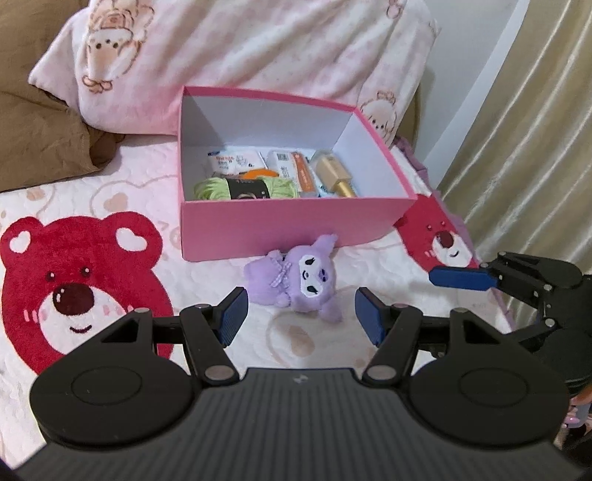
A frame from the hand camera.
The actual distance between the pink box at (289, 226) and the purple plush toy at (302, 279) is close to 2.4 inches.
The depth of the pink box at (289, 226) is 11.5 inches.
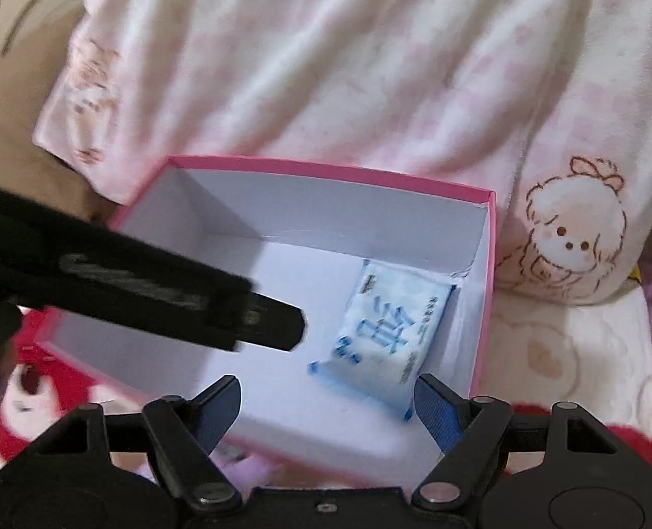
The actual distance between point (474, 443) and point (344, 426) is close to 8.4 inches.
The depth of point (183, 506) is 2.0 inches.
